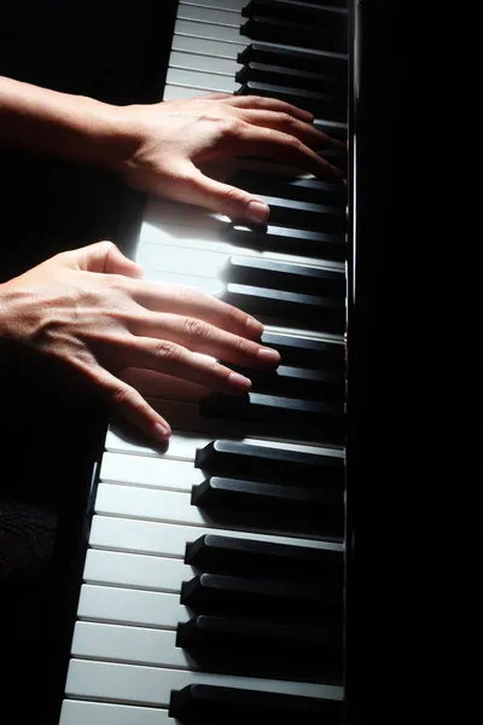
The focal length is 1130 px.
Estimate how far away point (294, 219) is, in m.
0.754
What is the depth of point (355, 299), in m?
0.646
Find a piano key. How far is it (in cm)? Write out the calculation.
Position in the image: (166, 683)
Opposite edges: (67, 680), (339, 688)
Size in pixels = sqrt((339 - 67)^2 + (688 - 680)^2) = 272 px
Actual size ≈ 14.9 cm
Depth = focal length * actual size / size in pixels = 1130 * 14.9 / 272 = 61.9 cm
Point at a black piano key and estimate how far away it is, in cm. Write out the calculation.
Position in the image: (262, 647)
Opposite edges: (176, 638), (341, 655)
Size in pixels = sqrt((341 - 176)^2 + (655 - 638)^2) = 166 px
Actual size ≈ 9.1 cm
Depth = focal length * actual size / size in pixels = 1130 * 9.1 / 166 = 61.9 cm
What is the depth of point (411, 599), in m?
0.612
